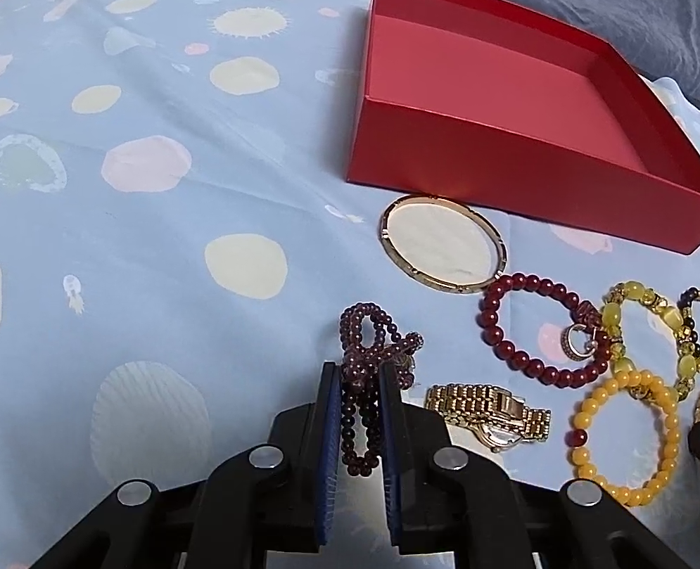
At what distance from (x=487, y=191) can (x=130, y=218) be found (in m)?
0.17

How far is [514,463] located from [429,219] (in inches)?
4.59

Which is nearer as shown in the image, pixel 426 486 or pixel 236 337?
pixel 426 486

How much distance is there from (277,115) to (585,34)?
0.32 metres

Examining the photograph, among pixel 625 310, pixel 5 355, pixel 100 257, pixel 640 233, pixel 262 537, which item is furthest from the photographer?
pixel 640 233

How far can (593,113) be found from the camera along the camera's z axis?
30.9 centimetres

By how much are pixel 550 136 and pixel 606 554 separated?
0.939ft

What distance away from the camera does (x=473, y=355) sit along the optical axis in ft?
0.54

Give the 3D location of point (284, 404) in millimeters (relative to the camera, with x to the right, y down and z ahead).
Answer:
(-22, 40, 141)

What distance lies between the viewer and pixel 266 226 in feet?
0.60

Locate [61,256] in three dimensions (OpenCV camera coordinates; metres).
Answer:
(-0.122, -0.010, 0.154)

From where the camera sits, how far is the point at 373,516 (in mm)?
124

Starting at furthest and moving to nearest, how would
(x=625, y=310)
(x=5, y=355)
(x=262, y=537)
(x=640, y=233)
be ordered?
(x=640, y=233) → (x=625, y=310) → (x=5, y=355) → (x=262, y=537)

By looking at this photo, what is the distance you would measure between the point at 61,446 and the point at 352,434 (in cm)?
9.9

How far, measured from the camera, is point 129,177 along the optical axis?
185 mm

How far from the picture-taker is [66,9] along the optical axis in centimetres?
28.4

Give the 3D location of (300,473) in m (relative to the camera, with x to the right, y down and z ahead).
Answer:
(-0.009, 0.035, 0.074)

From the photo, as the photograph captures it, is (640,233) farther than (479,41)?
No

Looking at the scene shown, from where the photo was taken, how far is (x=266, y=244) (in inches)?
6.97

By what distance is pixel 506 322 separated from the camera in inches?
6.95

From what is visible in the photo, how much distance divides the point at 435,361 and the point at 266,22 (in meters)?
0.29

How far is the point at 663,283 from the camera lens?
0.21 m

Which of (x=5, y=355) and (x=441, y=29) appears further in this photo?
(x=441, y=29)
